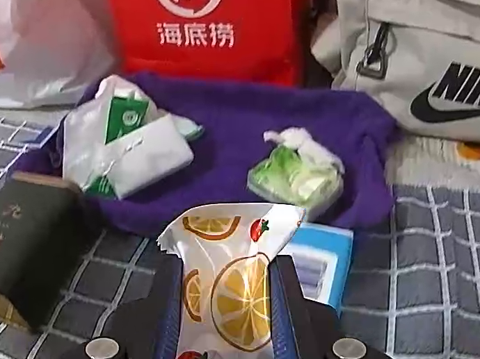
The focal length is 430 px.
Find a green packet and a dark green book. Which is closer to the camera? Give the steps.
Green packet: at (296, 173), depth ≈ 37.8 cm
Dark green book: at (14, 248), depth ≈ 28.9 cm
Compare the depths: 28.9 < 37.8
Answer: dark green book
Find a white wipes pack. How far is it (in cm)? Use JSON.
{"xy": [126, 144], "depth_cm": 39.2}
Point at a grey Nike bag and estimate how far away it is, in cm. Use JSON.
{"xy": [467, 54], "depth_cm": 37.9}
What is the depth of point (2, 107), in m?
0.559
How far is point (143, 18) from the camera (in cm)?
48.9
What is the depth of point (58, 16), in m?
0.481
